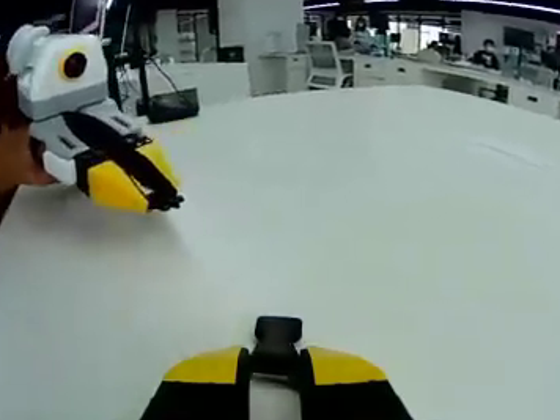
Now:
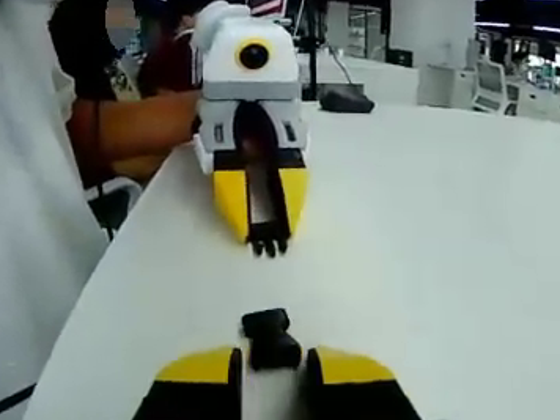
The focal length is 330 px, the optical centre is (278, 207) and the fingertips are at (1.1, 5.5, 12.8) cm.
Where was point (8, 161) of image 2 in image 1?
out of view
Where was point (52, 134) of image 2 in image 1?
out of view
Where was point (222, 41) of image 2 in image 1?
[42, 58]
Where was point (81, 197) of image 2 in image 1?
out of view
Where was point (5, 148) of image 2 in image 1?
out of view
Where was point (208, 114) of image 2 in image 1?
[45, 132]
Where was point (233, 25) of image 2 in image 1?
[51, 41]
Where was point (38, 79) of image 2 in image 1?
out of view
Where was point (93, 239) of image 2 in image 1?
out of view
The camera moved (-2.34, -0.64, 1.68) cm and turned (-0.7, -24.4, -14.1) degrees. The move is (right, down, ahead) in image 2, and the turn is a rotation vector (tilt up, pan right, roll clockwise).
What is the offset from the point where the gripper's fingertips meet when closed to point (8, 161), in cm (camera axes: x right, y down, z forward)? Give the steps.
In image 1: out of view, so can't triangulate
Estimated depth ≈ 15.7 cm
Right of the camera ≈ -17.3 cm
Down from the camera ≈ -3.0 cm
From the fingertips = (right, down, depth) − fingertips = (-17.3, -3.0, 15.7) − (1.1, 5.5, 12.8) = (-18.4, -8.5, 2.9) cm
Between the fingers? no
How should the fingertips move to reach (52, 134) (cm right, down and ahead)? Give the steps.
In image 1: out of view, so can't triangulate
Estimated depth ≈ 21.3 cm
Right of the camera ≈ -18.0 cm
Down from the camera ≈ -5.8 cm
From the fingertips = (right, down, depth) − fingertips = (-18.0, -5.8, 21.3) − (1.1, 5.5, 12.8) = (-19.1, -11.3, 8.5) cm
Between the fingers? no
